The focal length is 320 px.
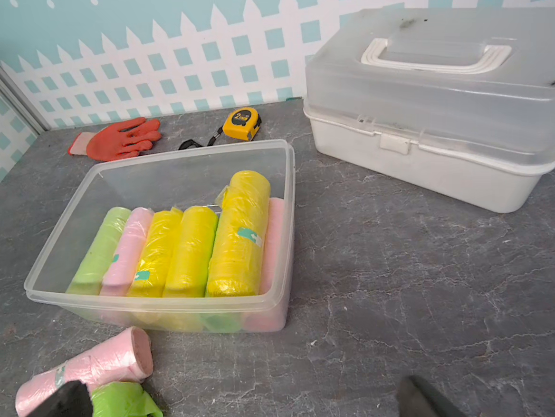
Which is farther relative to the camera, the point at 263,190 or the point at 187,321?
the point at 263,190

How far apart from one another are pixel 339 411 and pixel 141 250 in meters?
0.283

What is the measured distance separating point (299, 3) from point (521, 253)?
0.442 m

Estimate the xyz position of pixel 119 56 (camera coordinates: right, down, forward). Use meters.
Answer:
(-0.325, -0.288, 0.632)

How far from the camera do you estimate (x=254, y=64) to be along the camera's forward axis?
607 millimetres

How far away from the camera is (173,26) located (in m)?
0.576

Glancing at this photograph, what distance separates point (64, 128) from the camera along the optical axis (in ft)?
2.640

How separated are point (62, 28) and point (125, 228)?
468 millimetres

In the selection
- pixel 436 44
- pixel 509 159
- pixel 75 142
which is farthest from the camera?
pixel 75 142

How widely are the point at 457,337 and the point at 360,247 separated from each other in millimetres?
123

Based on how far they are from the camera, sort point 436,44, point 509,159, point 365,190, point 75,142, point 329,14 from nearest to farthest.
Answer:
point 509,159, point 436,44, point 365,190, point 329,14, point 75,142

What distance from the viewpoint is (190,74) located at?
639 mm

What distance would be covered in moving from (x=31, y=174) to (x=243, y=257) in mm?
638

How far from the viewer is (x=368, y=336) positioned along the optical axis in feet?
1.057

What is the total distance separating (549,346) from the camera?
294 mm

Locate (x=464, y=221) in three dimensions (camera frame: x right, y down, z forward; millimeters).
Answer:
(205, 15, 382)

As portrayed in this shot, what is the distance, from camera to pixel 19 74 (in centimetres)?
69.7

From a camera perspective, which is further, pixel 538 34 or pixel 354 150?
pixel 354 150

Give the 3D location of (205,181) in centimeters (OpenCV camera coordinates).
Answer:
(-10.3, -3.5, 44.2)

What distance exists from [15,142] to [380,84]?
863 mm

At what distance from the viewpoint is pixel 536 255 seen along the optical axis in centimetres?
34.4

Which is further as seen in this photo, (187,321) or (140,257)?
(140,257)

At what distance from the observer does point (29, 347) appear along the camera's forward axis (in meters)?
0.384
